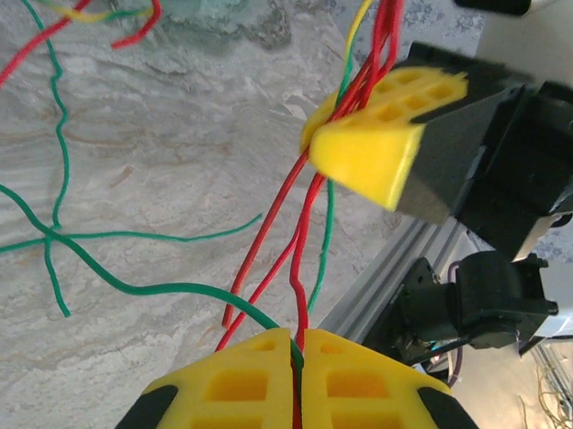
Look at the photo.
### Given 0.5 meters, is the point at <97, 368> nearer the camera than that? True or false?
true

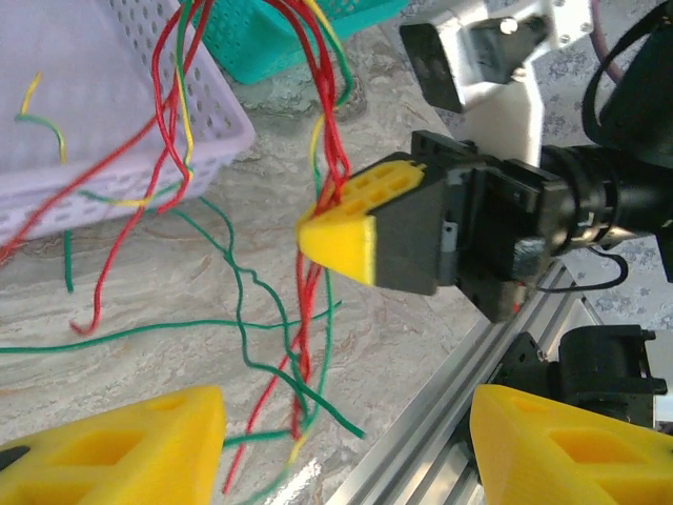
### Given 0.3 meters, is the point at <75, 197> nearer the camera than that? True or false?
true

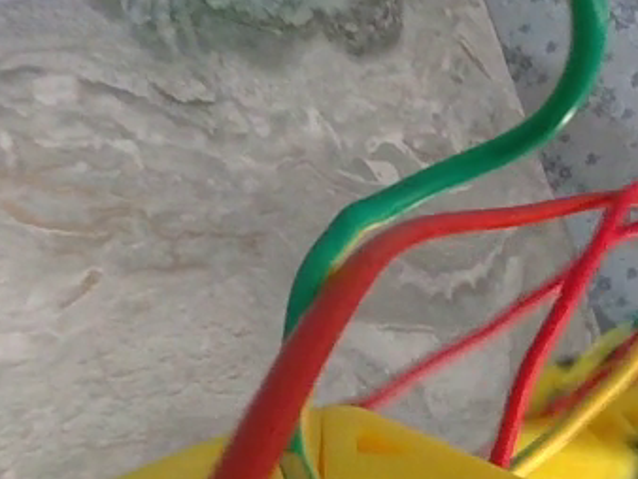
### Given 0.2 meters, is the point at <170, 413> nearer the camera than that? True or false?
false

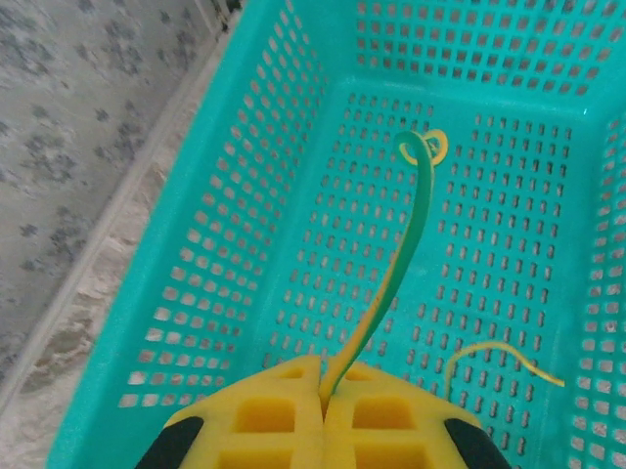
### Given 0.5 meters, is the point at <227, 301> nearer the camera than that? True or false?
true

